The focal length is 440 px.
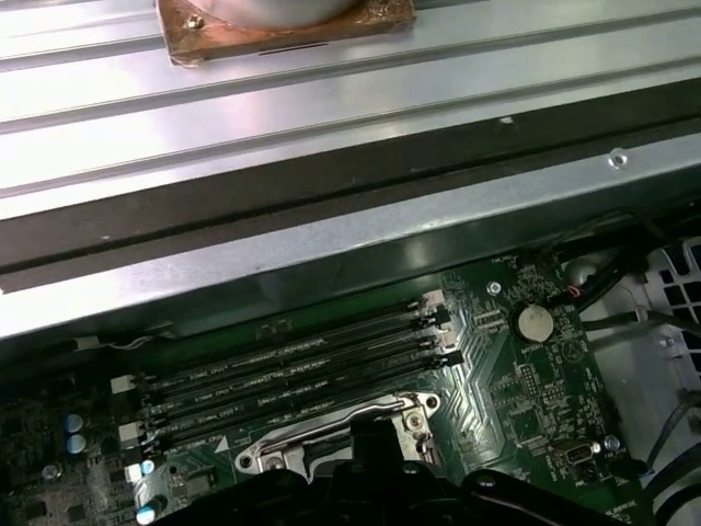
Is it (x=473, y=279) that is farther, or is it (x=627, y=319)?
(x=627, y=319)

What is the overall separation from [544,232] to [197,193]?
0.19 metres

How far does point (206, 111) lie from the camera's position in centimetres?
25.9

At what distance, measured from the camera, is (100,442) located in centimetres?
19.6

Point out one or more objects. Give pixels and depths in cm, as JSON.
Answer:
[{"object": "case wall", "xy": [330, 258], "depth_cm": 7.6}]

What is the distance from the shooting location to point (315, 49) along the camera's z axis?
0.28 meters

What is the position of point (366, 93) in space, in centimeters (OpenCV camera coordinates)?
(1.1, -11.0, 27.5)

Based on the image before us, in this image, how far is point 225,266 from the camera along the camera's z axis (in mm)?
72

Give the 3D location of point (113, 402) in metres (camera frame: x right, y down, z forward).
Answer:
(-0.102, 0.059, 0.188)

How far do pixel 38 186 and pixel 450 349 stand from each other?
23.9 centimetres

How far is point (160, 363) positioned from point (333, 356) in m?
0.08

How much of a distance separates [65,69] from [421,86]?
216 mm

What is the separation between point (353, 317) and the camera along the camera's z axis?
0.22 m

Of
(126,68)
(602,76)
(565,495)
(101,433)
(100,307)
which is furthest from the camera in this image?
(602,76)

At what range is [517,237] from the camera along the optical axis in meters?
0.21

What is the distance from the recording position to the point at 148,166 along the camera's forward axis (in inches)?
9.72

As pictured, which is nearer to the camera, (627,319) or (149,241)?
(149,241)

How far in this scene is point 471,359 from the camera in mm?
226
